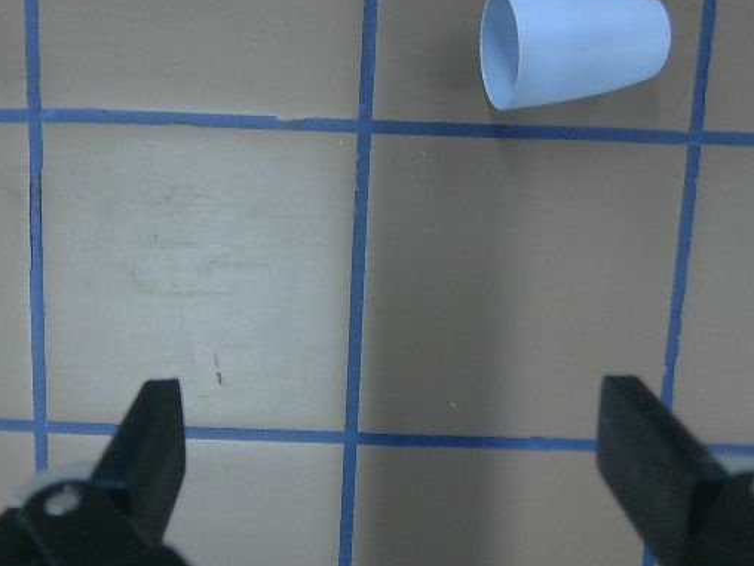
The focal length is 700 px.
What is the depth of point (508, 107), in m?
0.444
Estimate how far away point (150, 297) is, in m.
0.517
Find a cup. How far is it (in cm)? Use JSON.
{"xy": [554, 43], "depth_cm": 41.7}
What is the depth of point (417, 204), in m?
0.506
